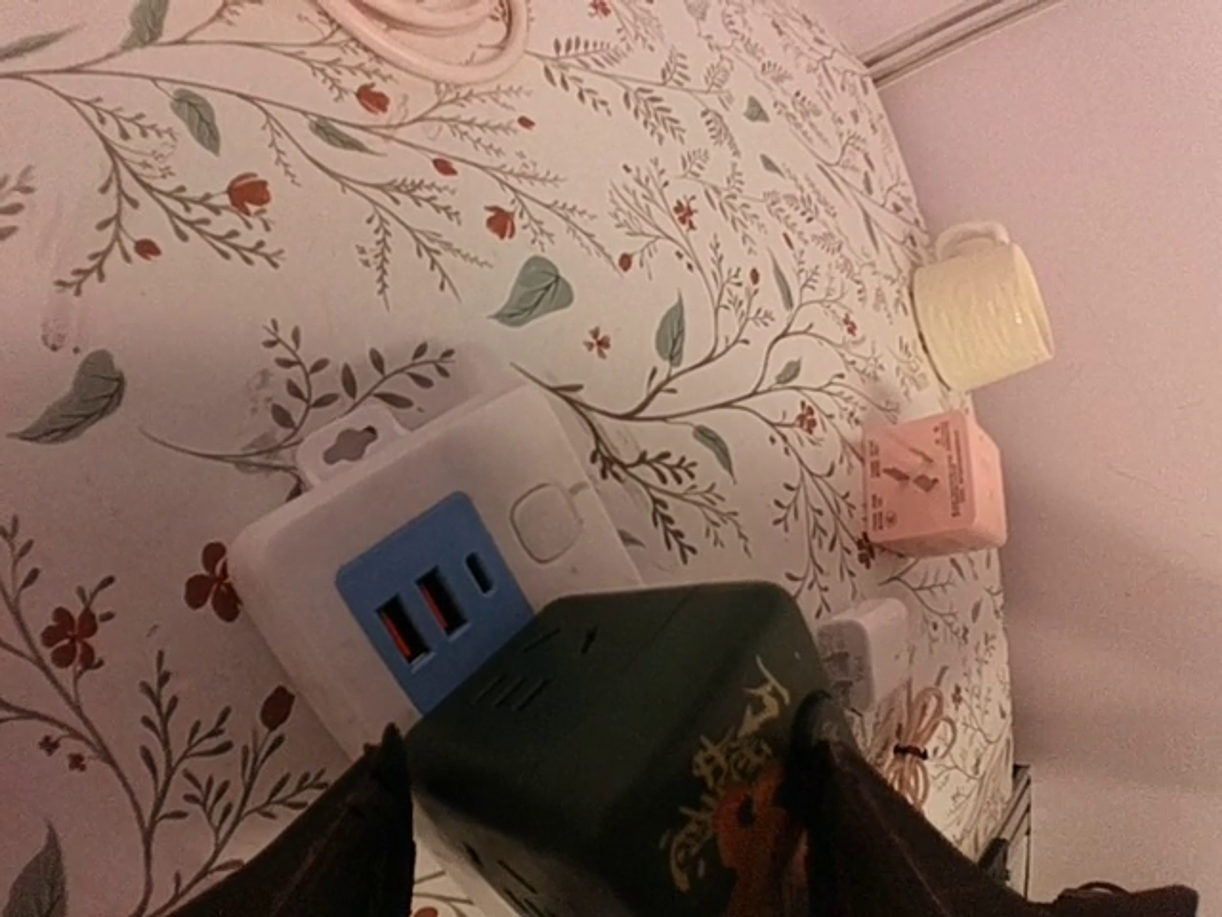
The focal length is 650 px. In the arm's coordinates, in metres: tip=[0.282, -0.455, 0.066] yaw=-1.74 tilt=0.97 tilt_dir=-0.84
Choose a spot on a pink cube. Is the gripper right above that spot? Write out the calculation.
Pink cube: pixel (936, 497)
Spot straight below the gripper: (608, 779)
Offset right in the picture: about 0.230 m
Offset up in the picture: about 0.076 m
Picture right, in the arm's axes = (cos(yaw), sin(yaw)) = (cos(-1.74), sin(-1.74)) = (-0.168, -0.986)
Picture up, in the arm's axes = (-sin(yaw), cos(yaw)) = (0.986, -0.168)
Move = offset right * picture right + offset up * picture up = 0.230 * (-0.168, -0.986) + 0.076 * (0.986, -0.168) = (0.036, -0.240) m
Goal = tip + move = (0.282, -0.455) + (0.036, -0.240) = (0.318, -0.695) m
Distance to move = sqrt(0.036^2 + (-0.240)^2) = 0.243 m
Lined up (within 0.02 m)? 0.243 >= 0.02, so no
